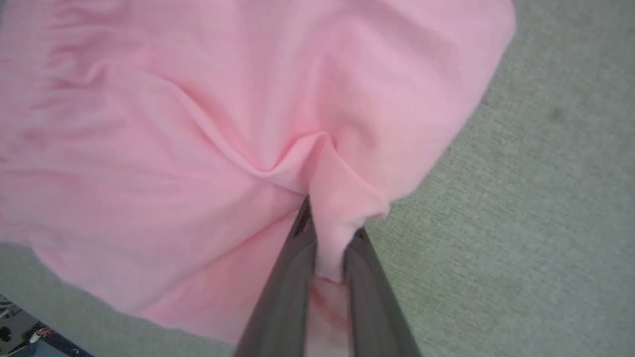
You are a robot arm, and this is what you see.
Operator: Depth estimate for the spot at column 492, row 94, please. [meters] Reply in plain English.
Robot: 0.11 m or so.
Operator: What's the distance to the spot at column 460, row 326 from the camera position, in meters? Reply in plain English.
Robot: It's roughly 0.12 m from the lens.
Operator: Give the 3D distance separating the spot at column 439, row 336 and the spot at column 587, row 71. [meters] Reply in plain English.
Robot: Roughly 0.15 m in a straight line.
Operator: What's the distance from my viewpoint to the spot at column 549, row 260, in meters? Reply in plain English.
Robot: That's 0.11 m.
Operator: What's the distance between the spot at column 460, row 326 and the spot at column 549, row 260, in meters? Reply in plain English.
Robot: Somewhere around 0.05 m.
